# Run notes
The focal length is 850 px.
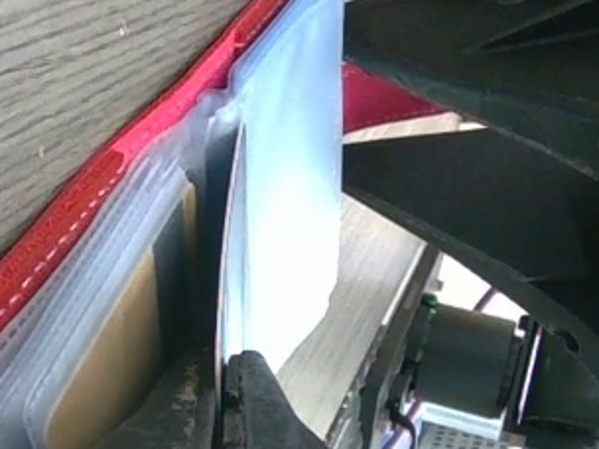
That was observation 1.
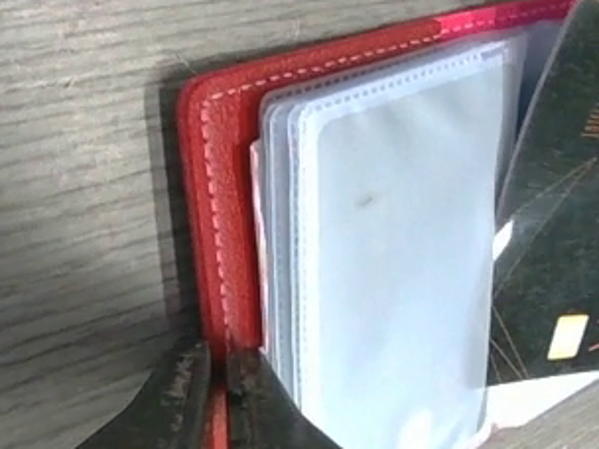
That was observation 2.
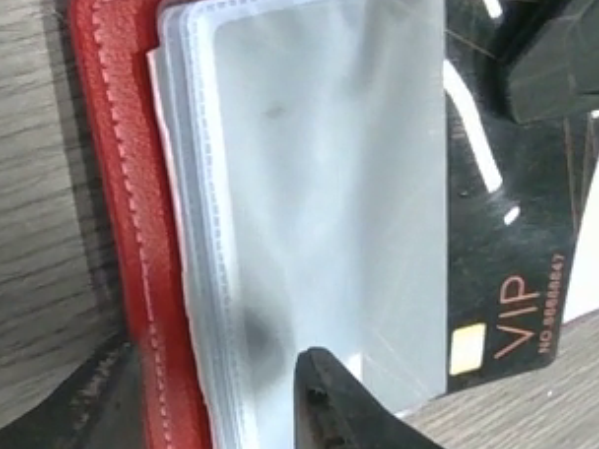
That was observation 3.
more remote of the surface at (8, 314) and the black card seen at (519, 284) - the black card seen at (519, 284)
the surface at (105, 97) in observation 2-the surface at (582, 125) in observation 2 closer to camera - the surface at (105, 97) in observation 2
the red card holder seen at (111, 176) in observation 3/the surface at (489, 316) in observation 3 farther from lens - the surface at (489, 316) in observation 3
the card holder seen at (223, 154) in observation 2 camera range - 131 millimeters
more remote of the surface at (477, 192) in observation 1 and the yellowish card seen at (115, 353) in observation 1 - the surface at (477, 192) in observation 1
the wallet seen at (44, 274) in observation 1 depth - 106 millimeters
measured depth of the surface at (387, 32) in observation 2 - 152 millimeters
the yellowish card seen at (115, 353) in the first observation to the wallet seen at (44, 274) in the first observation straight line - 16 millimeters
